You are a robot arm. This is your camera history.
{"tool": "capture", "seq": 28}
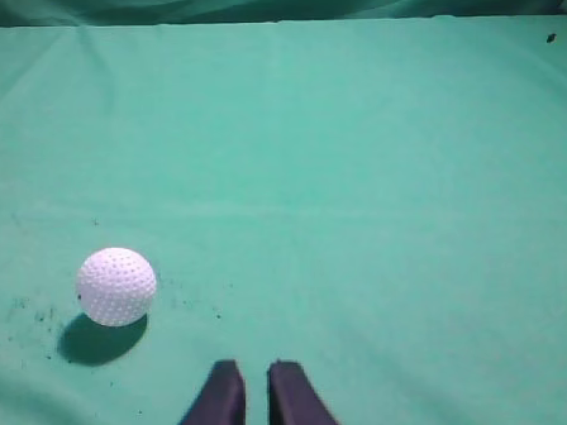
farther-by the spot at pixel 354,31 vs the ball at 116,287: 33 cm.
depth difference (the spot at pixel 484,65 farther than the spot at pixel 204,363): 26 cm.
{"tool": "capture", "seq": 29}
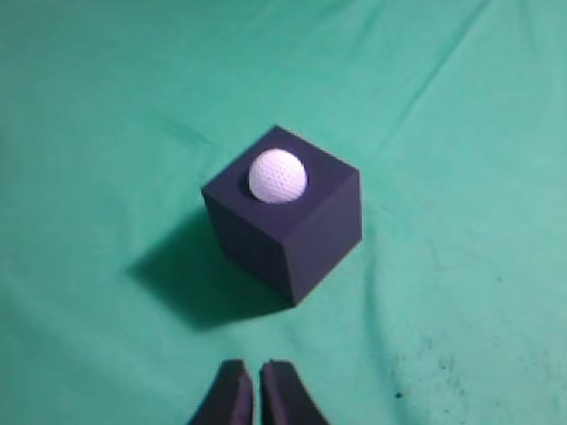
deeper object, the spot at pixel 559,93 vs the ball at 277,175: The spot at pixel 559,93.
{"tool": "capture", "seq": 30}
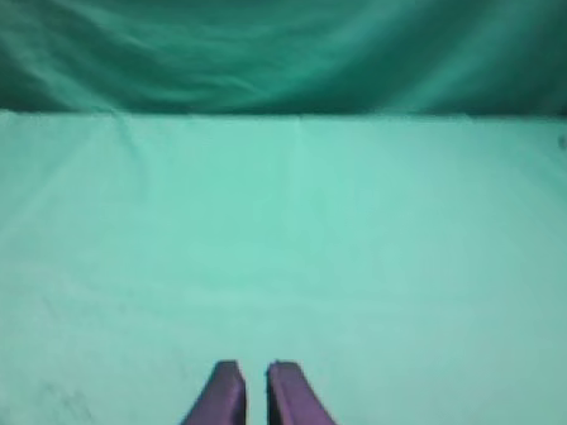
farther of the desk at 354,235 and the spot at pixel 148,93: The spot at pixel 148,93.
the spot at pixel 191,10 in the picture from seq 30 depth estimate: 66 cm.
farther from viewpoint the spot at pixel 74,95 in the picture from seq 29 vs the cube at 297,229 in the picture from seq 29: The spot at pixel 74,95 in the picture from seq 29.
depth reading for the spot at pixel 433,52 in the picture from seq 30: 67 cm.
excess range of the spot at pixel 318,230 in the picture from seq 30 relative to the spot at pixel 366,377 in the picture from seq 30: 14 cm.
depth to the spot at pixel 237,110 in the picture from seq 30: 72 cm.
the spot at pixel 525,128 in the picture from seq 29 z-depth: 54 cm.
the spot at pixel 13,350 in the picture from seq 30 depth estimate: 36 cm.
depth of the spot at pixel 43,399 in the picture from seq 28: 27 cm.
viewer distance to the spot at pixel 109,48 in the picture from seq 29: 70 cm.
